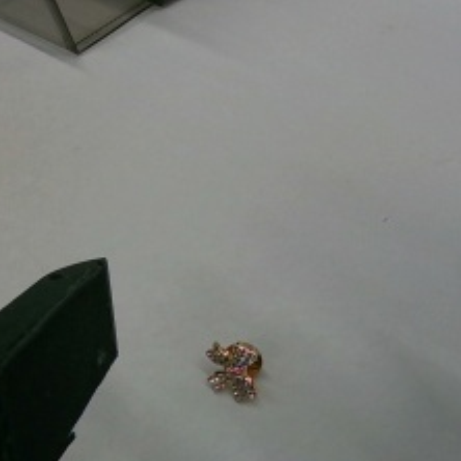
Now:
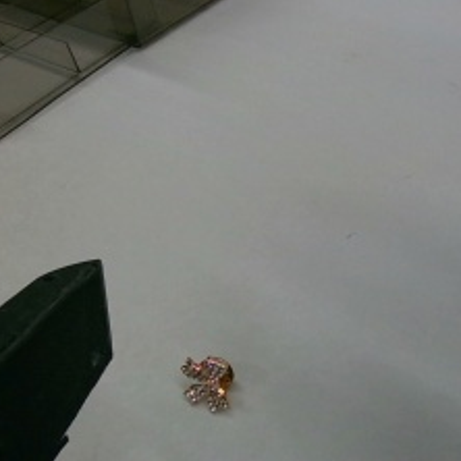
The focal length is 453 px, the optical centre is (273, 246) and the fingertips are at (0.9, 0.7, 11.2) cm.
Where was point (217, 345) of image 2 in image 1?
[243, 329]
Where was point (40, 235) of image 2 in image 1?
[52, 200]
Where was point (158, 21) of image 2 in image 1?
out of view
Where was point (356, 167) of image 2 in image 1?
[387, 146]
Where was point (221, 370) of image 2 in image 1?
[250, 358]
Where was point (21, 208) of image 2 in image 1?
[32, 169]
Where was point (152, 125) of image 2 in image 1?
[175, 89]
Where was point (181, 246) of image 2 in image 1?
[204, 221]
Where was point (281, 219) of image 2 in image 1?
[309, 198]
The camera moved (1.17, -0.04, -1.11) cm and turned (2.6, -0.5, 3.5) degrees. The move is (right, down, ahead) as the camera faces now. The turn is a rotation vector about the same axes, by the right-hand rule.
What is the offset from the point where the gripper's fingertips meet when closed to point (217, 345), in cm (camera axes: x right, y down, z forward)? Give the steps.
Same point in image 1: (243, 329)
Lens distortion: small
Corrected for the turn = (243, 329) rotated by (-2.6, 0.5, -3.5) degrees = (252, 352)
Shift in x = 252 - 217 = 35 px
Pixels from centre = 252 - 273 = -21 px
Depth = (focal length · move right - pixels from centre · move ahead) / shift = (453 · 1.17 - (-21) · (-1.11)) / 35 = (530.01 - 23.31) / 35 = 506.7 / 35 = 14.5 cm
Right of the camera = (x - centre x) · depth / focal length = (217 - 273) · 14.5 / 453 = -1.8 cm
Down from the camera = (y - centre y) · depth / focal length = (345 - 246) · 14.5 / 453 = 3.2 cm
Offset = (right, down, depth) - fingertips = (-1.8, 3.2, 14.5) - (0.9, 0.7, 11.2) = (-2.7, 2.5, 3.3) cm
Between the fingers? no
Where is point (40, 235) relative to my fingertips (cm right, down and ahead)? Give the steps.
Same point in image 1: (52, 200)
Lens distortion: small
Corrected for the turn = (52, 200) rotated by (-2.6, 0.5, -3.5) degrees = (56, 234)
Shift in x = 56 - 40 = 16 px
Pixels from centre = 56 - 273 = -217 px
Depth = (focal length · move right - pixels from centre · move ahead) / shift = (453 · 1.17 - (-217) · (-1.11)) / 16 = (530.01 - 240.87) / 16 = 289.14 / 16 = 18.1 cm
Right of the camera = (x - centre x) · depth / focal length = (40 - 273) · 18.1 / 453 = -9.3 cm
Down from the camera = (y - centre y) · depth / focal length = (235 - 246) · 18.1 / 453 = -0.4 cm
Offset = (right, down, depth) - fingertips = (-9.3, -0.4, 18.1) - (0.9, 0.7, 11.2) = (-10.2, -1.1, 6.9) cm
Between the fingers? no
